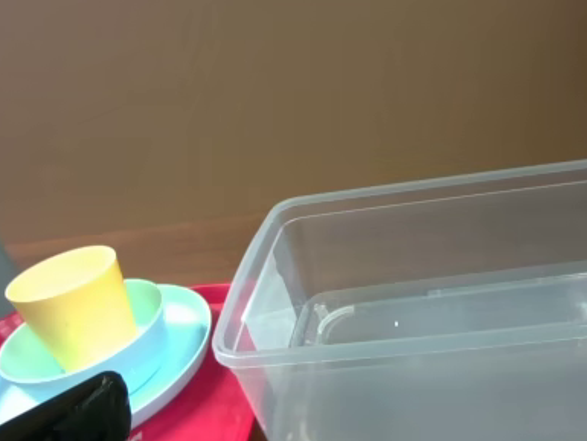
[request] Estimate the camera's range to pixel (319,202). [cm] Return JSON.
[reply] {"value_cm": 38.1}
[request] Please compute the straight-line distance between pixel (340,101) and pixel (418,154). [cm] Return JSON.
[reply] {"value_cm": 11.4}
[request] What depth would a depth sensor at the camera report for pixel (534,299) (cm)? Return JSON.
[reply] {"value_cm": 36.3}
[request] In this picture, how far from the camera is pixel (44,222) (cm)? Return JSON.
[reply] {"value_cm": 72.1}
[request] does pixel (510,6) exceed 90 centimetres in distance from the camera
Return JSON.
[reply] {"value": false}
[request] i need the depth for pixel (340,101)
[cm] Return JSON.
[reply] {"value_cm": 57.5}
